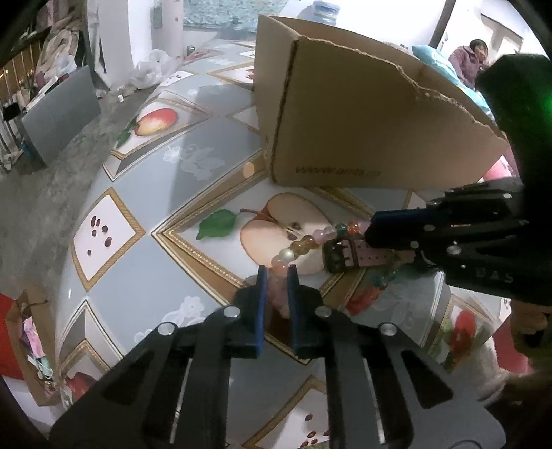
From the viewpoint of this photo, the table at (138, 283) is 4in away.
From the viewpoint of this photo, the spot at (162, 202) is 6in away.
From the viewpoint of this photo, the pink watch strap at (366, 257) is 5in away.
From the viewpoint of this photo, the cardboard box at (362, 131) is 5in away.
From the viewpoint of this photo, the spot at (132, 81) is 42in away.
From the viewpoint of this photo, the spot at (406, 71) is 10in away.
